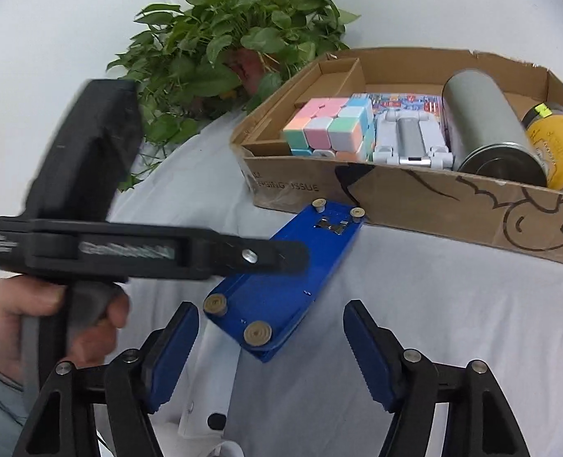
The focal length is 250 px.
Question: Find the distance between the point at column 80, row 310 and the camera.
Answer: The depth is 88 mm.

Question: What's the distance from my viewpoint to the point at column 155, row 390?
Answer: Roughly 58 mm.

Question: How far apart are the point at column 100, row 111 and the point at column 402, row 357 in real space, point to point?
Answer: roughly 154 mm

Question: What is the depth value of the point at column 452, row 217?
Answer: The camera is 160 mm from the point at column 452, row 217.

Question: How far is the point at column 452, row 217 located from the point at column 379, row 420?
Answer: approx 148 mm

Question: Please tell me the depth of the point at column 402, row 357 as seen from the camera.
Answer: I'd estimate 70 mm.

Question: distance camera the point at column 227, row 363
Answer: Roughly 164 mm.

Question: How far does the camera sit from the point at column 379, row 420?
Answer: I'd say 110 mm.

